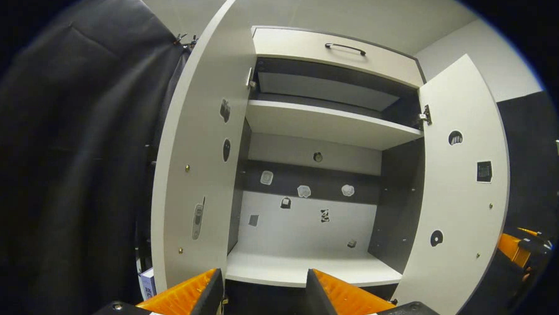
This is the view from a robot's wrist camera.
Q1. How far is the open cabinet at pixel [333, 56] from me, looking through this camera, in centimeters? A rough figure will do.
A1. 47

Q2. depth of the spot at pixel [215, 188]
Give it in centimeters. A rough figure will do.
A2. 28

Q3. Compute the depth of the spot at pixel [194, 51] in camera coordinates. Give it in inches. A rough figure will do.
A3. 7

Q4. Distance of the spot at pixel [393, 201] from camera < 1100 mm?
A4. yep

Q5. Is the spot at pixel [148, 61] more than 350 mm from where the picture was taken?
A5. yep

